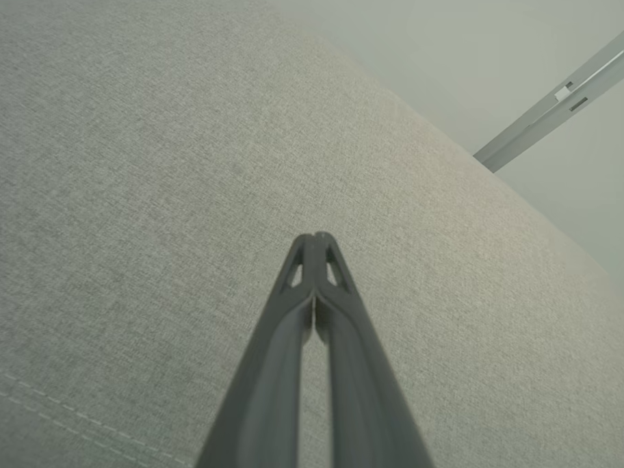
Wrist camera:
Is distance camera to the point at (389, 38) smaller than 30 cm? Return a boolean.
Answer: False
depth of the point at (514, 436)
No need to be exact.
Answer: 23 cm
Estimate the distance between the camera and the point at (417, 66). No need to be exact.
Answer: 69 cm
